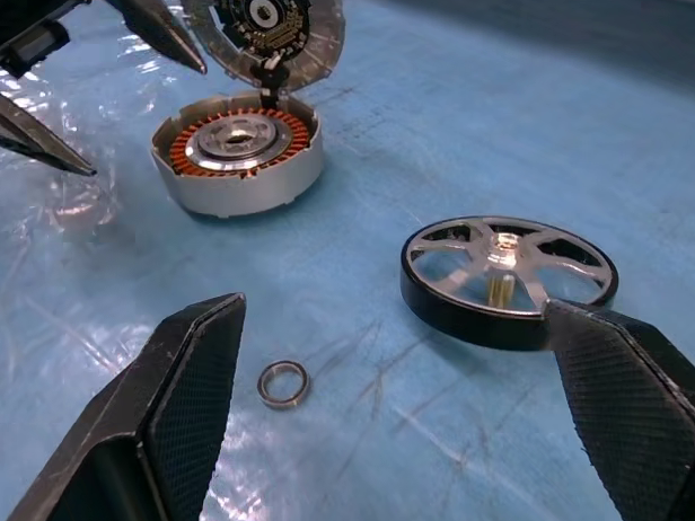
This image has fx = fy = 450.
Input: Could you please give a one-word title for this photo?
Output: Disassembly
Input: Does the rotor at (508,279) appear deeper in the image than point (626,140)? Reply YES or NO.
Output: NO
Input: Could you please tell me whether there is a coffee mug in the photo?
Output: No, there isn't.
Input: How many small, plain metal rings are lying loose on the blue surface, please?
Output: Just one.
